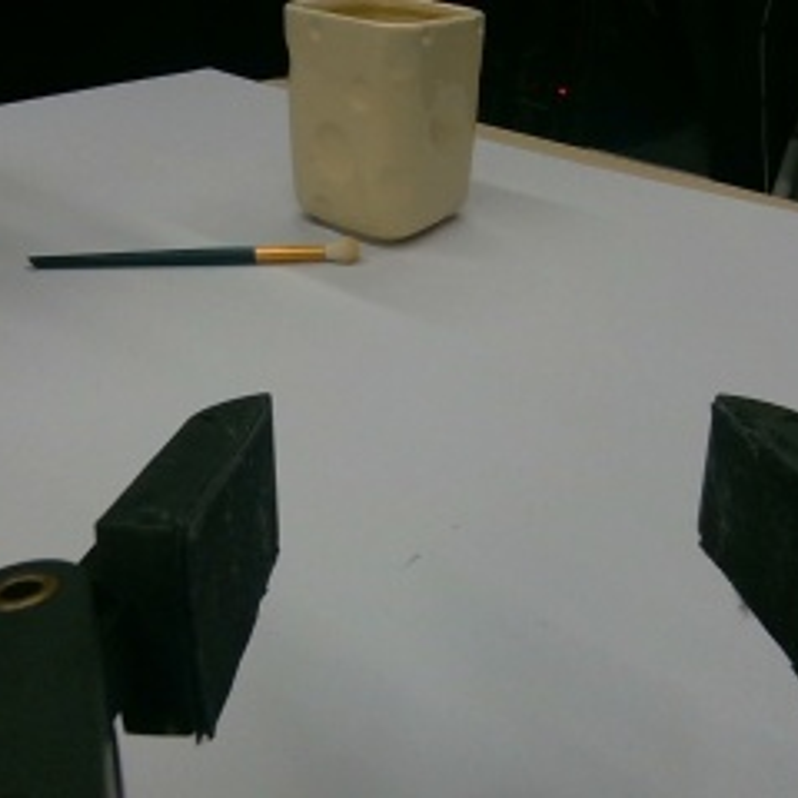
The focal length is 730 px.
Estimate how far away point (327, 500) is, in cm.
23.2
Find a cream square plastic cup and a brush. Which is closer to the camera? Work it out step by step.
Cream square plastic cup: pixel (387, 54), depth ≈ 32.7 cm
Brush: pixel (344, 251), depth ≈ 36.9 cm
Depths: 32.7 < 36.9
Closer: cream square plastic cup
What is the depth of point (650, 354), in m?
0.314
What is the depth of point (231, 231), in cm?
39.5
